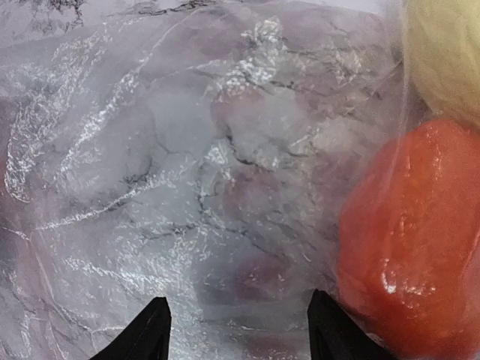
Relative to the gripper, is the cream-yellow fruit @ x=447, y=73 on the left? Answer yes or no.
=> No.
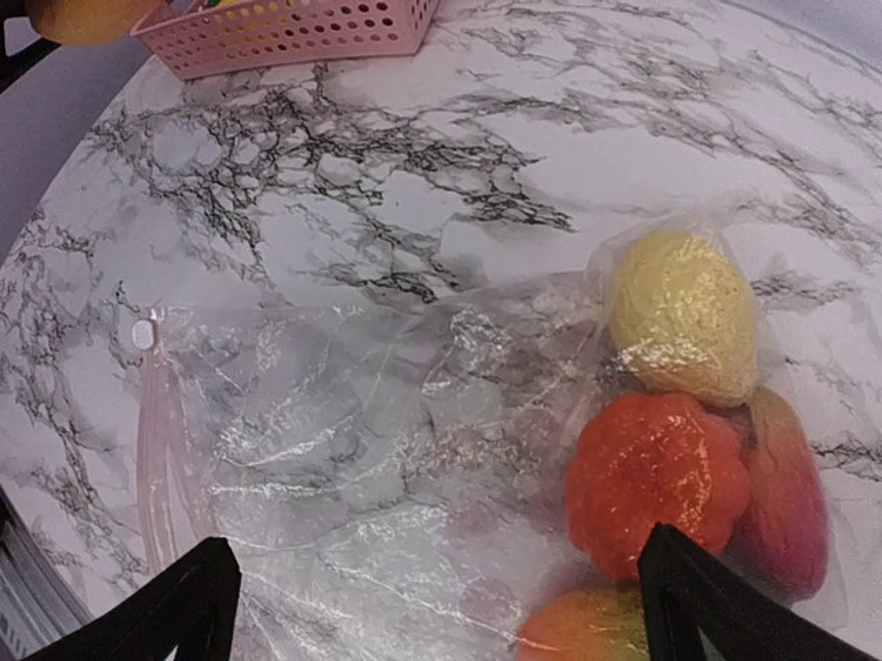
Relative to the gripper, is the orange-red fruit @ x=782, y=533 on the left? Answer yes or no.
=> No.
